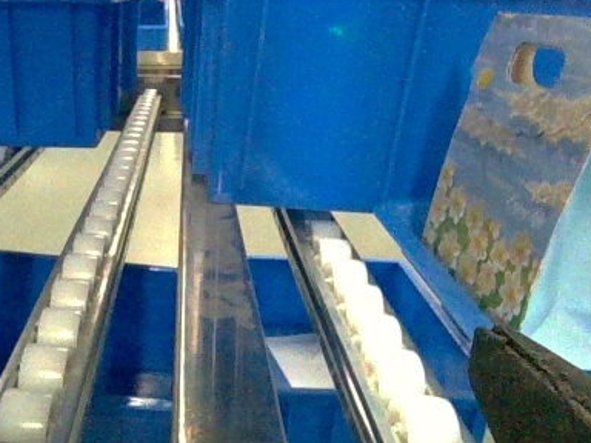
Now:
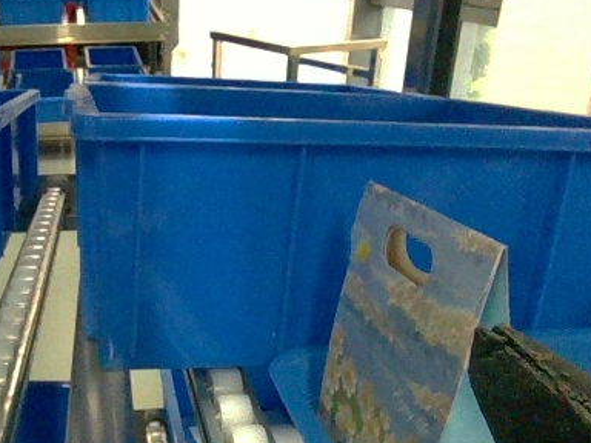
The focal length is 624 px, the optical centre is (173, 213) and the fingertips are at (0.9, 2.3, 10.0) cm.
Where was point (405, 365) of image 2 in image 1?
[523, 170]
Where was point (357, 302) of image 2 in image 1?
[474, 130]
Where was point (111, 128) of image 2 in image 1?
out of view
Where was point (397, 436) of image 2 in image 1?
[508, 238]
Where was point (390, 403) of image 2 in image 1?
[503, 210]
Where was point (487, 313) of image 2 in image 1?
out of view
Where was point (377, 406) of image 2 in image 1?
[487, 219]
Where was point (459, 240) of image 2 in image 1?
out of view
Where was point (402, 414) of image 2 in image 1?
[515, 216]
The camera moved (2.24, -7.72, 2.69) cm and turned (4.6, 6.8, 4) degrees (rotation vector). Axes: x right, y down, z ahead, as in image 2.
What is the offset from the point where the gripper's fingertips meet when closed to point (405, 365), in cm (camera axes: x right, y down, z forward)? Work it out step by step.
Same point in image 1: (523, 170)
Lens distortion: small
Without the rotation = (523, 170) rotated by (-4.6, -6.8, -4) degrees = (428, 201)
Shift in y = 201 - 365 = -164 px
Pixels from centre = 201 - 213 = -12 px
Depth = (focal length * move down - pixels from centre * move ahead) / shift = (624 * (-7.72) - (-12) * 2.69) / (-164) = (-4817.28 - (-32.28)) / (-164) = -4785 / (-164) = 29.2 cm
Right of the camera = (x - centre x) * depth / focal length = (405 - 173) * 29.2 / 624 = 10.9 cm
Down from the camera = (y - centre y) * depth / focal length = (365 - 213) * 29.2 / 624 = 7.1 cm
Offset = (right, down, depth) - fingertips = (10.9, 7.1, 29.2) - (0.9, 2.3, 10.0) = (10.0, 4.8, 19.2) cm
Between the fingers? no
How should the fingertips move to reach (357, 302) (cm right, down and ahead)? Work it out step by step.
Same point in image 1: (474, 130)
Lens distortion: small
Without the rotation = (474, 130) rotated by (-4.6, -6.8, -4) degrees = (381, 166)
Shift in y = 166 - 302 = -136 px
Pixels from centre = 166 - 213 = -47 px
Depth = (focal length * move down - pixels from centre * move ahead) / shift = (624 * (-7.72) - (-47) * 2.69) / (-136) = (-4817.28 - (-126.43)) / (-136) = -4690.85 / (-136) = 34.5 cm
Right of the camera = (x - centre x) * depth / focal length = (357 - 173) * 34.5 / 624 = 10.2 cm
Down from the camera = (y - centre y) * depth / focal length = (302 - 213) * 34.5 / 624 = 4.9 cm
Offset = (right, down, depth) - fingertips = (10.2, 4.9, 34.5) - (0.9, 2.3, 10.0) = (9.3, 2.6, 24.5) cm
Between the fingers? no
